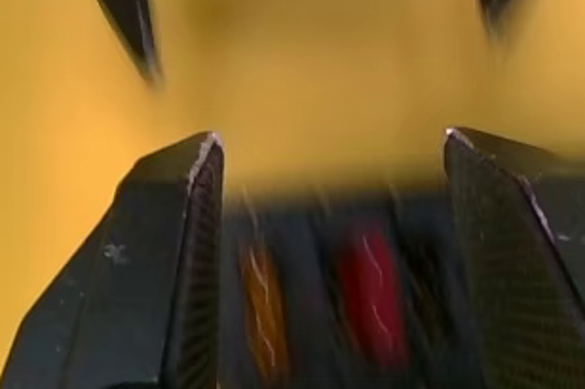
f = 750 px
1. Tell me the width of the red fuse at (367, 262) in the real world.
1.0 cm
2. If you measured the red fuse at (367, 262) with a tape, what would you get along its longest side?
2.5 cm
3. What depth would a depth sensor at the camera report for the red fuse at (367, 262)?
14.7 cm
